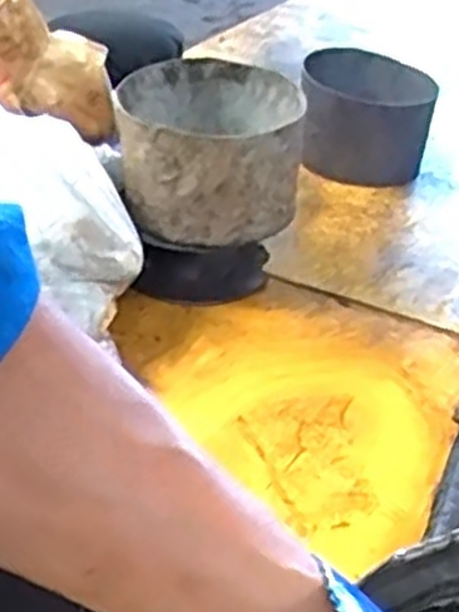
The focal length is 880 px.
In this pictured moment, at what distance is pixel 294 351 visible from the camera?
1.352 metres

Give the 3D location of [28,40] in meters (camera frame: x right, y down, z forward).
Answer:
(-0.297, -0.393, 1.363)

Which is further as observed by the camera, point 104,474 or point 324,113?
point 324,113

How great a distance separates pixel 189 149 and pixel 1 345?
953 mm

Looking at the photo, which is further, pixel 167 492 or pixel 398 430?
pixel 398 430

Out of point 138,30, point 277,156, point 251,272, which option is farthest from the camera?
point 138,30

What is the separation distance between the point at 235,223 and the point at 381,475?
439 millimetres

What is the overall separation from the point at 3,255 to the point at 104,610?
0.483 ft

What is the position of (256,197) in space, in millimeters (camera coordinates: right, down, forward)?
(41, -161, 1323)

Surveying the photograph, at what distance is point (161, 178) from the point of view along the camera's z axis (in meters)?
1.283

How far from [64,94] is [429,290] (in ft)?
2.218

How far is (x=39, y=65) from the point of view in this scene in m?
1.363

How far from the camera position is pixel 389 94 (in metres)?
1.781

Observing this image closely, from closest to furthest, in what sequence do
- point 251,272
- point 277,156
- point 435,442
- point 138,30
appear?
point 435,442, point 277,156, point 251,272, point 138,30

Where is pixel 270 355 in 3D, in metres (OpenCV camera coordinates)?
(0.063, 0.076, 1.341)

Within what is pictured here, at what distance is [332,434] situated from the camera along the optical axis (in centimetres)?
120.1

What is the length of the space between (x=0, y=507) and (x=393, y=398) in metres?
0.973

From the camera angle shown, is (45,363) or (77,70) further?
(77,70)

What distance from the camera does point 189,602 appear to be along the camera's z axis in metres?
0.336

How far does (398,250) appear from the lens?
1.614 meters

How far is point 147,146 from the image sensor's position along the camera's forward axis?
1.270 meters

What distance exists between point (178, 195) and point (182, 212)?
3.0 centimetres

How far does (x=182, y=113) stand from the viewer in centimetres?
145.4
